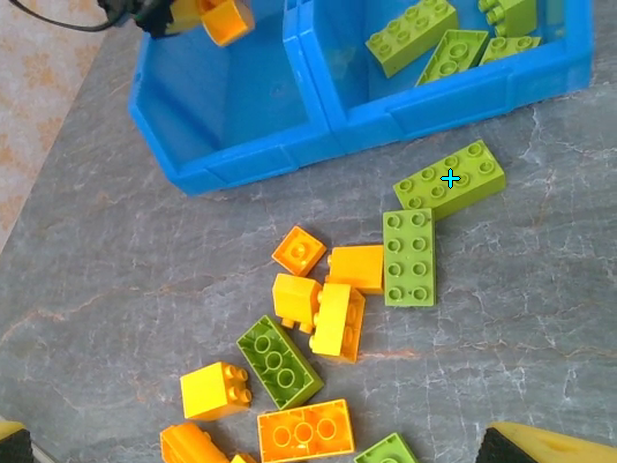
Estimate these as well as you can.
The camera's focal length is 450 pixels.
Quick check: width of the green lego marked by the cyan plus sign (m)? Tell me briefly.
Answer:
roughly 0.036 m
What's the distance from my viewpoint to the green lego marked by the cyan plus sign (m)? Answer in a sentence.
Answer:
The depth is 0.300 m.
